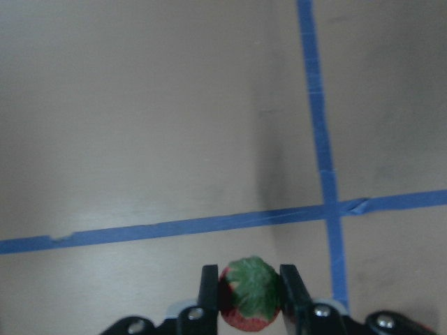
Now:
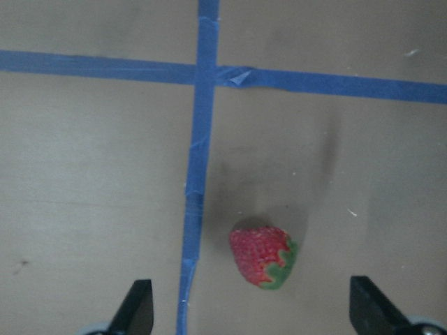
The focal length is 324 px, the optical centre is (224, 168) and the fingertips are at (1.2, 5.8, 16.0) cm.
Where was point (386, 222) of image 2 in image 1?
out of view
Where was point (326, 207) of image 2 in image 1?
out of view
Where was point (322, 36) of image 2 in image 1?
[415, 165]
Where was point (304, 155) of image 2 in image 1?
[422, 255]
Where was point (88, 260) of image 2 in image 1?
out of view
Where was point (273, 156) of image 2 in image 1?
[398, 260]
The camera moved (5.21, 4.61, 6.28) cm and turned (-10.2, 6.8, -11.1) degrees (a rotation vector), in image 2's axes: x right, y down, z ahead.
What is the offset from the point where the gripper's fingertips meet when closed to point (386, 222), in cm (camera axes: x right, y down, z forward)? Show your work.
Same point in image 1: out of view, so can't triangulate
Estimated depth ≈ 18.3 cm
Right of the camera = (x - centre x) × depth / focal length = (386 - 224) × 18.3 / 324 = 9.2 cm
Down from the camera = (y - centre y) × depth / focal length = (222 - 168) × 18.3 / 324 = 3.1 cm
Offset = (right, down, depth) - fingertips = (9.2, 3.1, 18.3) - (1.2, 5.8, 16.0) = (8.0, -2.7, 2.3) cm
Is that point where the fingertips would close? no
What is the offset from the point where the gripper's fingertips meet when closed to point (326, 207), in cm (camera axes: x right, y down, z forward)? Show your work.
Same point in image 1: out of view, so can't triangulate
Estimated depth ≈ 18.0 cm
Right of the camera = (x - centre x) × depth / focal length = (326 - 224) × 18.0 / 324 = 5.7 cm
Down from the camera = (y - centre y) × depth / focal length = (207 - 168) × 18.0 / 324 = 2.2 cm
Offset = (right, down, depth) - fingertips = (5.7, 2.2, 18.0) - (1.2, 5.8, 16.0) = (4.5, -3.6, 2.0) cm
Is that point where the fingertips would close? no
